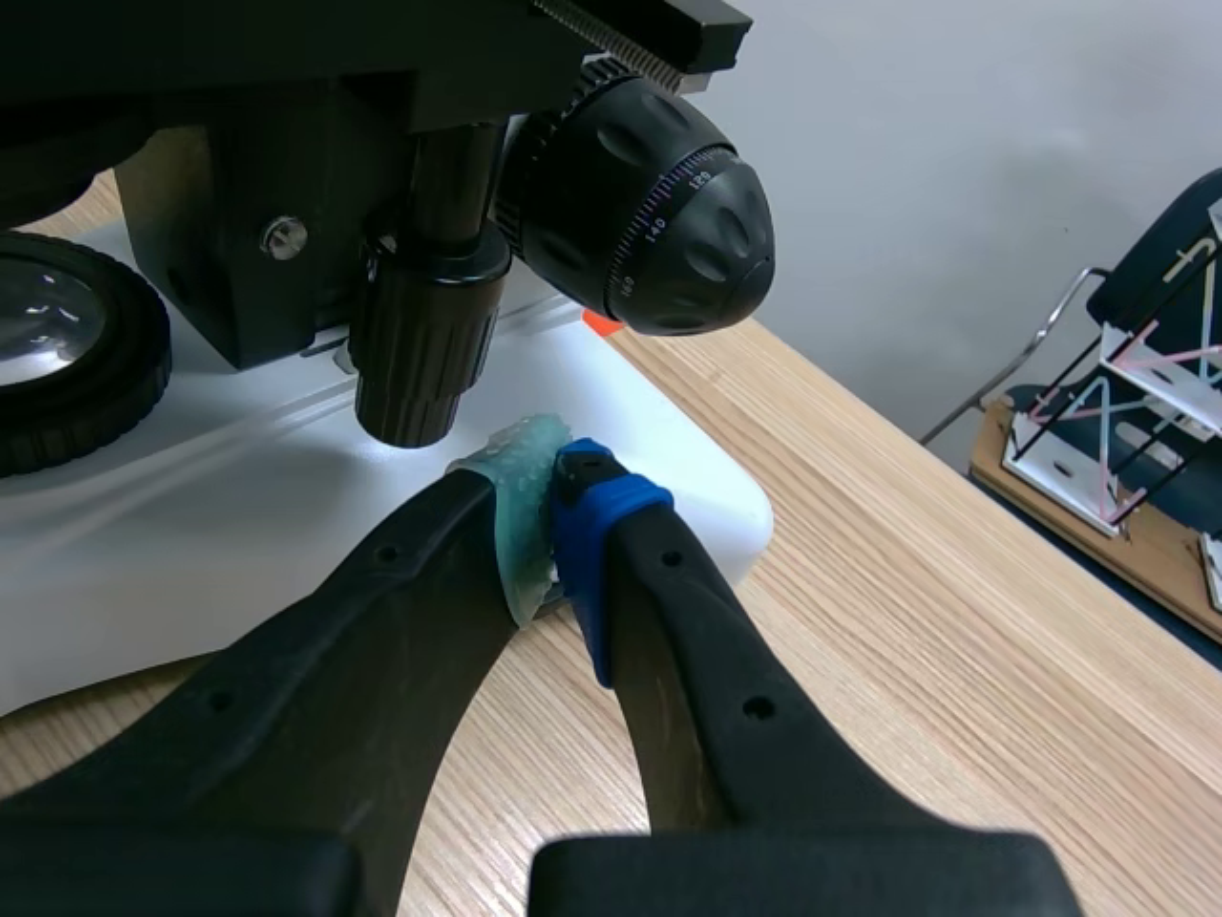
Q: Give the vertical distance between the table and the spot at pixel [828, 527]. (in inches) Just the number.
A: 0.0
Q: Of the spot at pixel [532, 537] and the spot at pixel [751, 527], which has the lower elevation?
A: spot at pixel [751, 527]
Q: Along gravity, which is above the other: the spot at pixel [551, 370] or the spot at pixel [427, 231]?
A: spot at pixel [427, 231]
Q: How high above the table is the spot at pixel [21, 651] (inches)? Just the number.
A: 1.6
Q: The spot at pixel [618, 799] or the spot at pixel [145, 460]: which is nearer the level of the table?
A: spot at pixel [618, 799]
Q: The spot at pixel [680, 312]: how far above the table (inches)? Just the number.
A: 4.7
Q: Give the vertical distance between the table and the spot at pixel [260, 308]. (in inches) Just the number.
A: 3.7
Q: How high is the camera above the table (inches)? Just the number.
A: 8.4
